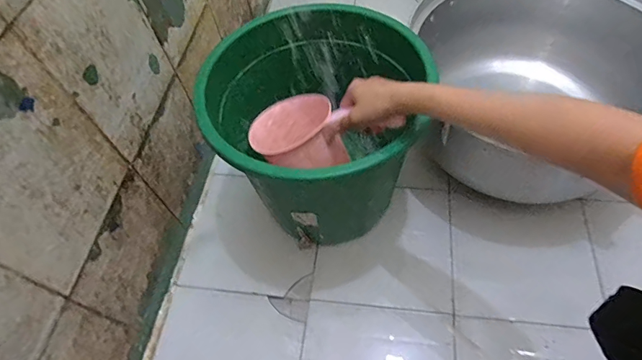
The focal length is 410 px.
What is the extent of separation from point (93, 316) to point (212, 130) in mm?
309

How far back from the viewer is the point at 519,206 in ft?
2.411

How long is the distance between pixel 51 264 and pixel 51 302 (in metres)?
0.047

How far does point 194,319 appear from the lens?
736 millimetres

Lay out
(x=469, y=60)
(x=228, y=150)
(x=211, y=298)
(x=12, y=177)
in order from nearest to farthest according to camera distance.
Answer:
1. (x=12, y=177)
2. (x=228, y=150)
3. (x=211, y=298)
4. (x=469, y=60)

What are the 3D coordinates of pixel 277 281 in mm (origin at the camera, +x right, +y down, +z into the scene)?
(-81, 187, 762)

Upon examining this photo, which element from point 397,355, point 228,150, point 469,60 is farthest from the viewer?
point 469,60

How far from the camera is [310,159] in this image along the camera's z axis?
619mm

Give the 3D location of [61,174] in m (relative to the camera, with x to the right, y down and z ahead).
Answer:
(-0.307, -0.006, 0.495)

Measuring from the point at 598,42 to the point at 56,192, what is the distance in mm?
1007

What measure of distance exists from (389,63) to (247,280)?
46.4 centimetres

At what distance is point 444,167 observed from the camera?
0.781 m

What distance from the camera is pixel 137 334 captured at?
2.247ft

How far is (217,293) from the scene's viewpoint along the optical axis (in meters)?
0.760

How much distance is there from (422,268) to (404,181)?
18.1 cm

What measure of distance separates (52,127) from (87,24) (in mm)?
142

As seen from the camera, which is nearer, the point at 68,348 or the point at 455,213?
the point at 68,348

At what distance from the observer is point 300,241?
77.8cm

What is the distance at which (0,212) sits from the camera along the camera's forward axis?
424 mm

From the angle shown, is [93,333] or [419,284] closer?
[93,333]

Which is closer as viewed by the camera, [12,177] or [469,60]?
[12,177]

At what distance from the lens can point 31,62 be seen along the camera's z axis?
44.3 centimetres

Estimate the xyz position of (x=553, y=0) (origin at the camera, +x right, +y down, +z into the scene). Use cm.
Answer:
(47.9, -37.1, 83.3)
